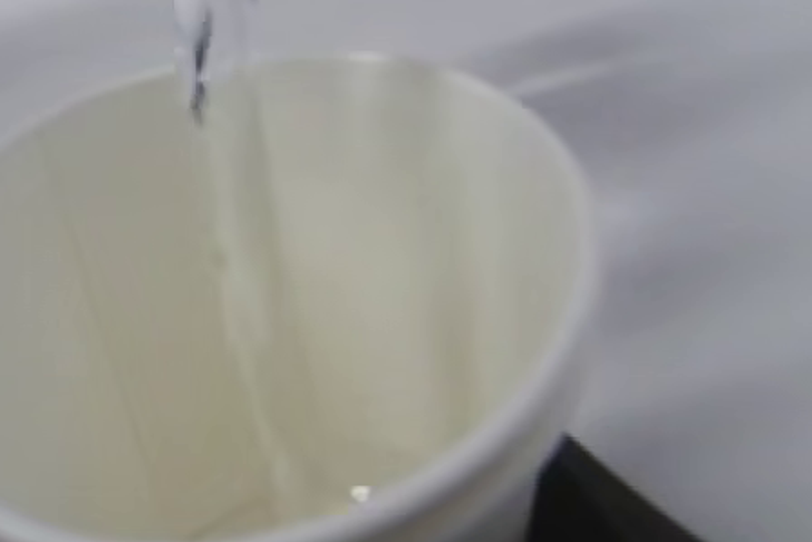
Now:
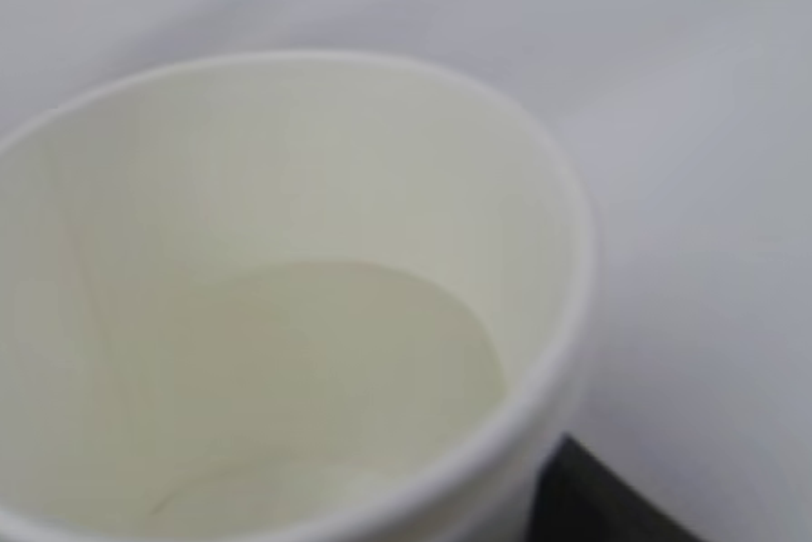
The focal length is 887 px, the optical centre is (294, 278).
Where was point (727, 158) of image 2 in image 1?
out of view
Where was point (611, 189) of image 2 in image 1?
out of view
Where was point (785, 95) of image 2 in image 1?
out of view
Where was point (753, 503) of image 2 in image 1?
out of view
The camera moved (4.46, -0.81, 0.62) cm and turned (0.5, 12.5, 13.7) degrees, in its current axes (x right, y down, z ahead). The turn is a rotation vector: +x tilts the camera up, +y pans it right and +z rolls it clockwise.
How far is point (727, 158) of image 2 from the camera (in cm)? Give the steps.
Match in image 1: out of view, so can't triangulate
Depth by eye ≈ 23.2 cm
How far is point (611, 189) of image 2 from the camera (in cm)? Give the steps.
Match in image 1: out of view, so can't triangulate
Depth by eye ≈ 23.4 cm
